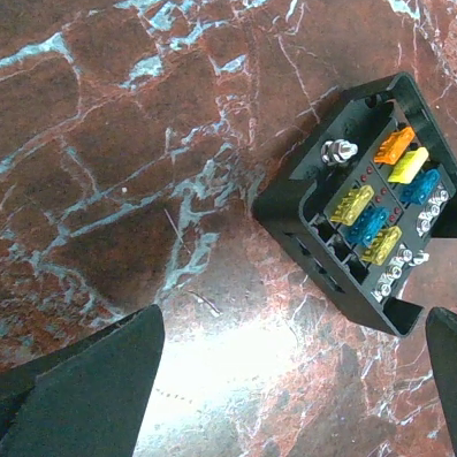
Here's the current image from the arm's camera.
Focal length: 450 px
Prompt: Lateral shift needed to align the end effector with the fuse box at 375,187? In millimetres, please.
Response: Probably 41 mm to the right.

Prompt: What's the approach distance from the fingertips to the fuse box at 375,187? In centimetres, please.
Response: Roughly 6.6 cm ahead of the tips.

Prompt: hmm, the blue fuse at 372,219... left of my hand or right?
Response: Looks like right.

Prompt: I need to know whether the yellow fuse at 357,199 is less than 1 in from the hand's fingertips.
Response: No.

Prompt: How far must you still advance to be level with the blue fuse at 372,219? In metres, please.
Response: About 0.049 m along the axis.

